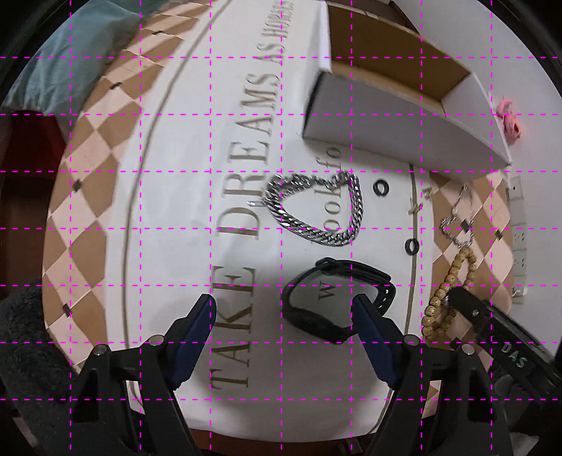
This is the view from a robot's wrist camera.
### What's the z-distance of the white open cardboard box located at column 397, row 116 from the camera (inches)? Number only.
4

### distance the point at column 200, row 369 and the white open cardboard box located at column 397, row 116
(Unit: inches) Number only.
8

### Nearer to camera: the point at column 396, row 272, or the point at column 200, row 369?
point at column 200, row 369

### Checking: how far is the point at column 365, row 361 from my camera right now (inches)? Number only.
5

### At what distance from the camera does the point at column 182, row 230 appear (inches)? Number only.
5

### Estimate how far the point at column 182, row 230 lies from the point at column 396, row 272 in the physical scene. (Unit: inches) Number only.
6

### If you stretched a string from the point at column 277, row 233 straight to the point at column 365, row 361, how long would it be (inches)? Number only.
5

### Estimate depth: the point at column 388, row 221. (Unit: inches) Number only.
6

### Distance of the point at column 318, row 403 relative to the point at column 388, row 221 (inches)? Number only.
6

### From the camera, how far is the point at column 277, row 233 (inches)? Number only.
6

